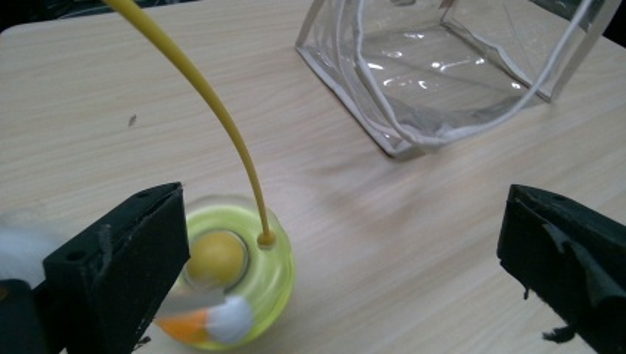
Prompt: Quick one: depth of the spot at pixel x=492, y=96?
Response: 15.3 inches.

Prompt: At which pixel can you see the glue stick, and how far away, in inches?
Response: I can't answer that: there isn't a glue stick in the photo.

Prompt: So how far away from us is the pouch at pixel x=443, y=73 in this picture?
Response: It's 16.0 inches away.

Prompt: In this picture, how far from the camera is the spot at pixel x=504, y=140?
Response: That's 13.5 inches.

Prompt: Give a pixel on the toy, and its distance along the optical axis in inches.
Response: x=232, y=283, 6.9 inches

